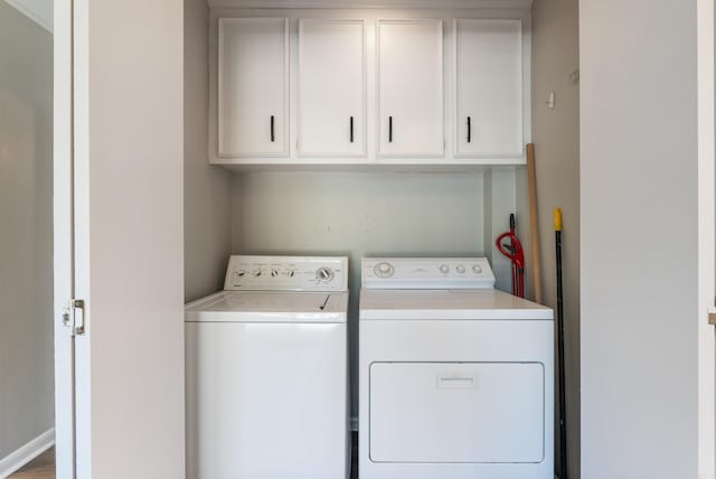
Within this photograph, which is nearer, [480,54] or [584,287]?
[584,287]

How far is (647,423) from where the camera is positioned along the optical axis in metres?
0.86

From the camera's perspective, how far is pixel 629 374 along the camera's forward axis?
92 centimetres

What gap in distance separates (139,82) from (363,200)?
1410 millimetres

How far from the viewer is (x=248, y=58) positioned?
1896mm

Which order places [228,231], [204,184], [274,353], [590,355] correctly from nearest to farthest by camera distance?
[590,355], [274,353], [204,184], [228,231]

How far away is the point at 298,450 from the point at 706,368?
1.27 metres

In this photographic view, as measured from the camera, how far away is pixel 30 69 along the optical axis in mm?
841

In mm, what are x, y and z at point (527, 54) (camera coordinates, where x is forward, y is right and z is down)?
(1895, 898, -981)

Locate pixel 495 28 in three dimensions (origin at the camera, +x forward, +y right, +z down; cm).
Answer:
(190, 73, -112)

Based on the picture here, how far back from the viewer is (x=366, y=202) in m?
2.25

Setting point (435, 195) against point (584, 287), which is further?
point (435, 195)

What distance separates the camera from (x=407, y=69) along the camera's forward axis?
1.89 metres

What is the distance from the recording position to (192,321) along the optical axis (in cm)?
140

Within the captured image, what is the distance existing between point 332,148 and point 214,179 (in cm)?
68

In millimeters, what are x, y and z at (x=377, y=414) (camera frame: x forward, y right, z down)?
(1421, 78, 696)

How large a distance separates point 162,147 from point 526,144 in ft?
5.58

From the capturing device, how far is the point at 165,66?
116 cm

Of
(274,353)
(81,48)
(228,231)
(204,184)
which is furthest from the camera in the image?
(228,231)

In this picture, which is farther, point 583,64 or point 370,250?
point 370,250

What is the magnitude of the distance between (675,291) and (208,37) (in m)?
2.19

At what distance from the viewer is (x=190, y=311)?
1.41 m

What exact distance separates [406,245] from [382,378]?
1.00 m
